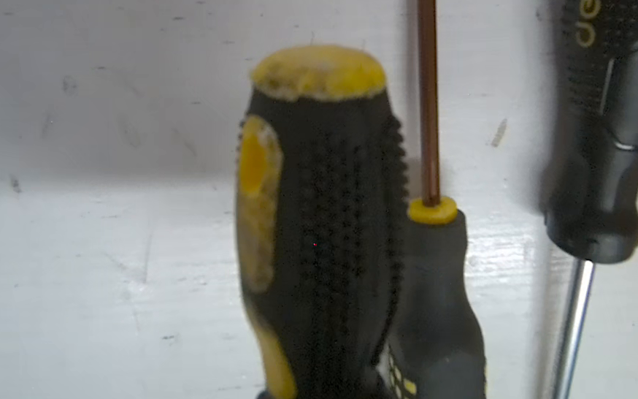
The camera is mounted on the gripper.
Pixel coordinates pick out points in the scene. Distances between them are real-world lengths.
point (x=131, y=241) / point (x=204, y=349) distance: 0.04 m.
point (x=605, y=307) camera distance: 0.17 m.
range to point (x=131, y=241): 0.14 m.
point (x=435, y=275) depth value: 0.13 m.
